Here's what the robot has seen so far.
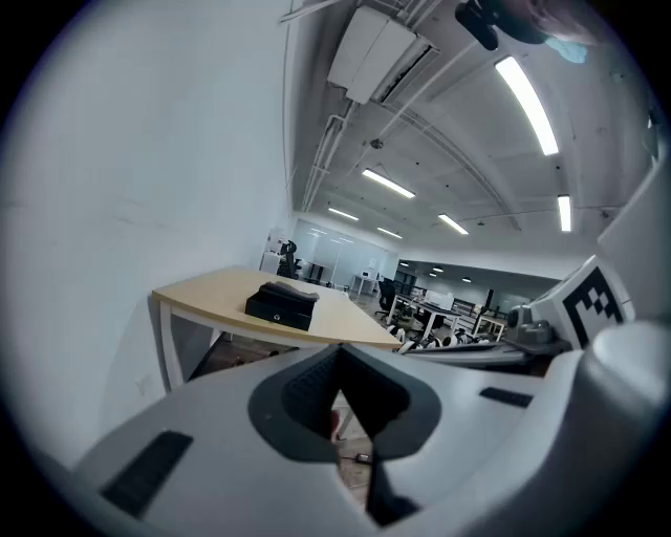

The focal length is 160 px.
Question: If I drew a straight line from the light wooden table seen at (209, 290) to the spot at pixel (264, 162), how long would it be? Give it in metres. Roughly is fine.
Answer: Roughly 1.1 m.

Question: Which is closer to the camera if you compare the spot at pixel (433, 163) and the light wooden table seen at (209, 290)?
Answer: The light wooden table seen at (209, 290).

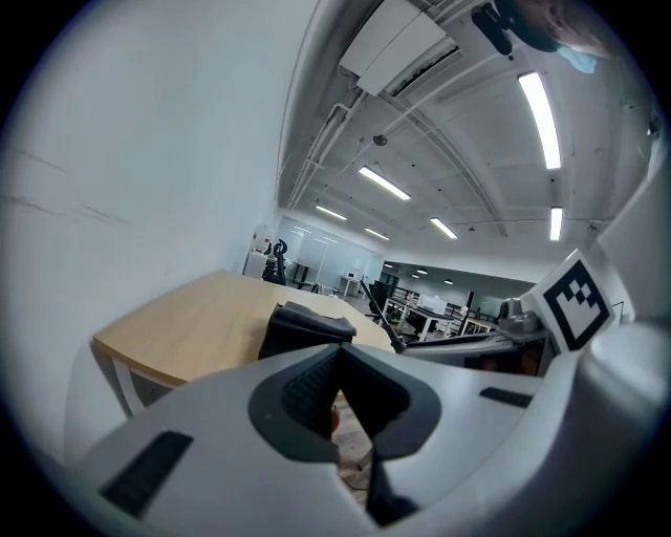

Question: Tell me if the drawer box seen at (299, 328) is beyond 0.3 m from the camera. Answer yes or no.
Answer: Yes.

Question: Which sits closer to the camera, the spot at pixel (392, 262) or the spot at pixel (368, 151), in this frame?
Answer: The spot at pixel (368, 151).

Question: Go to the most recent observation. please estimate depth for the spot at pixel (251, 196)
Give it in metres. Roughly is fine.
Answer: Roughly 1.2 m.

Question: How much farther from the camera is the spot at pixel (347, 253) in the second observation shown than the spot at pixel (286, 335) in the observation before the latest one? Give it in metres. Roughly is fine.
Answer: 4.2 m.

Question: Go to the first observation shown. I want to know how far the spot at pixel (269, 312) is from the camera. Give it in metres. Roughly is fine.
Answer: Roughly 0.5 m.

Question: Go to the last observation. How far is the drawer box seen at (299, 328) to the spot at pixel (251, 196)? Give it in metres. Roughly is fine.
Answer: Roughly 1.3 m.

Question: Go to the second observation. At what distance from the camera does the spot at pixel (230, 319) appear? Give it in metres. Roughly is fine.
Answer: Roughly 0.4 m.

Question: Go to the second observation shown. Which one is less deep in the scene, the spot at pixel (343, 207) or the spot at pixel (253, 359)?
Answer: The spot at pixel (253, 359).

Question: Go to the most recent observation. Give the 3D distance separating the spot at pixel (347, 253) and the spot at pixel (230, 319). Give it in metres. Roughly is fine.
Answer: Roughly 4.4 m.

